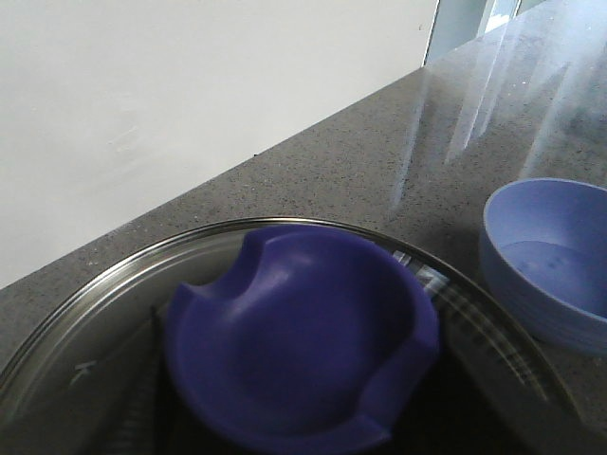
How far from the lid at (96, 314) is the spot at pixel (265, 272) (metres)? 0.080
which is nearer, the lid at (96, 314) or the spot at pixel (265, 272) spot at pixel (265, 272)
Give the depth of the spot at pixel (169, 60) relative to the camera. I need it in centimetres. 35.8
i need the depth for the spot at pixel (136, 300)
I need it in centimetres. 17.7
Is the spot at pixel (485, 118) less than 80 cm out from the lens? yes
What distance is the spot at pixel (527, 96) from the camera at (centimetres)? 64.8
